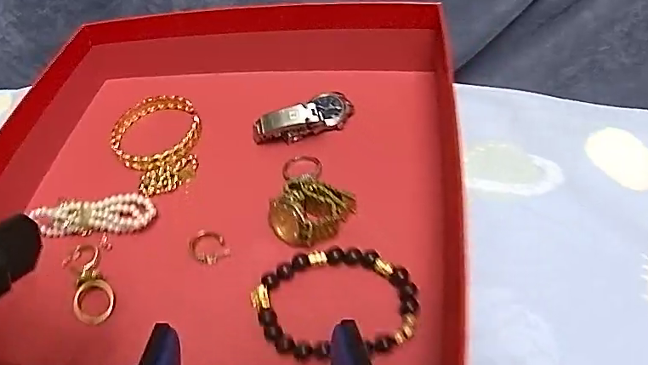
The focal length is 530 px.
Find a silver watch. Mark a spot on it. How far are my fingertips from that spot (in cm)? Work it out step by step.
Where the fingertips would meet: pixel (257, 343), depth ≈ 12.9 cm
Silver watch: pixel (326, 112), depth ≈ 28.5 cm
Ahead = object depth - fingertip depth = 28.5 - 12.9 = 15.6 cm
Right of the fingertips ≈ 3.9 cm
Down from the fingertips ≈ -8.4 cm
Straight-line distance = √(ahead² + right² + down²) = √(15.6² + 3.9² + (-8.4)²) = 18.1 cm
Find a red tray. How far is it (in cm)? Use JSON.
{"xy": [241, 62], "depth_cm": 33.3}
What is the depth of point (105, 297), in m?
0.241
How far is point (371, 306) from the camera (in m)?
0.212
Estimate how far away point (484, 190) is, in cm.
24.3
